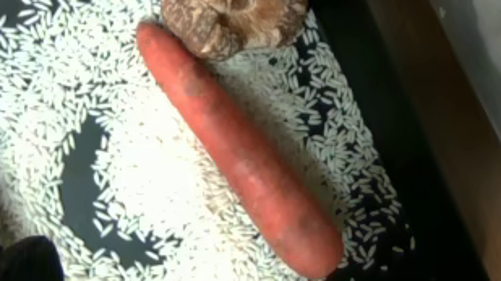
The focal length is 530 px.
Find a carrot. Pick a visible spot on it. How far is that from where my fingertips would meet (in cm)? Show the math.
Where the fingertips would meet: pixel (304, 264), depth ≈ 9.5 cm
Carrot: pixel (297, 228), depth ≈ 22.4 cm
Ahead = object depth − fingertip depth = 22.4 − 9.5 = 12.9 cm
Right of the fingertips ≈ -0.4 cm
Down from the fingertips ≈ 3.0 cm
Total distance = √(ahead² + right² + down²) = √(12.9² + (-0.4)² + 3.0²) = 13.3 cm
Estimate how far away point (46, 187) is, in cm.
22.2
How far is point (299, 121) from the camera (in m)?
0.256
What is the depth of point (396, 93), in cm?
23.9
